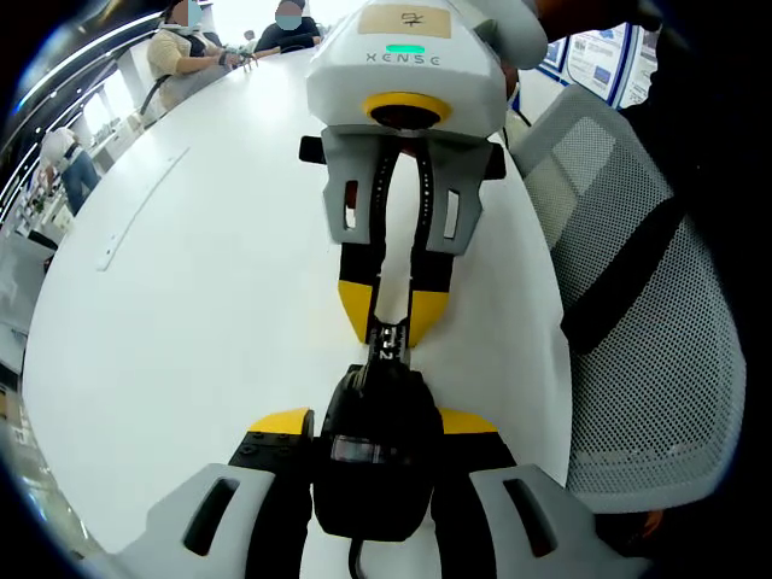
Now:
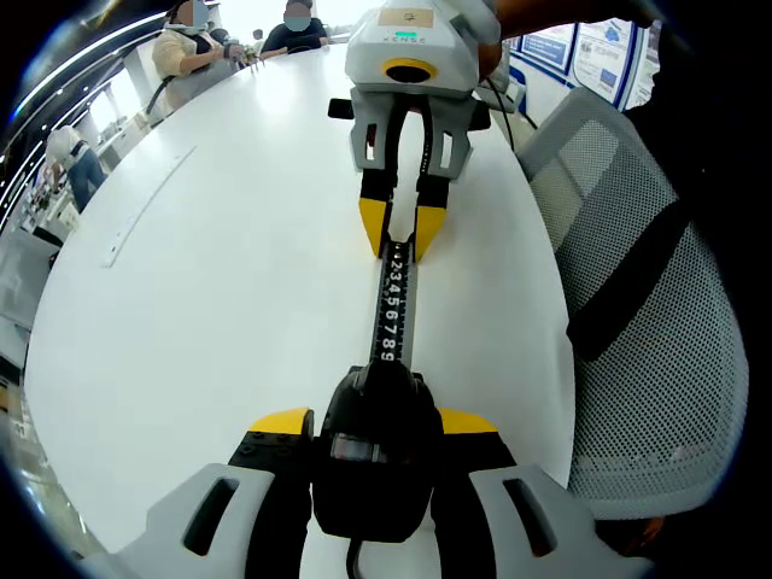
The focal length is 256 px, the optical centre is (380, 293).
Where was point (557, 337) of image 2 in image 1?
[554, 335]
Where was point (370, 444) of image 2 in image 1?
[371, 445]
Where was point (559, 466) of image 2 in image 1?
[558, 463]
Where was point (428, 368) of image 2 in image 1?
[427, 367]
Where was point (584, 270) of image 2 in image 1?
[579, 266]
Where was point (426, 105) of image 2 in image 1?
moved
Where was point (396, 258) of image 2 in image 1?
moved
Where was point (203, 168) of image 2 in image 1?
[196, 171]
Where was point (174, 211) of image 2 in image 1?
[168, 215]
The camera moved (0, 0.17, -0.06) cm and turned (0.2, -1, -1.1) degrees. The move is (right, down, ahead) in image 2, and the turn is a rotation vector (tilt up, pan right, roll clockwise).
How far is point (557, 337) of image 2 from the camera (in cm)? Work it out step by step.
Same point in image 1: (554, 335)
Lens distortion: too large to triangulate
Estimated depth ~ 18.0 cm
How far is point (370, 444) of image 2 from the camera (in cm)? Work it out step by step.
Same point in image 1: (371, 445)
Lens distortion: too large to triangulate
Estimated depth ~ 7.2 cm
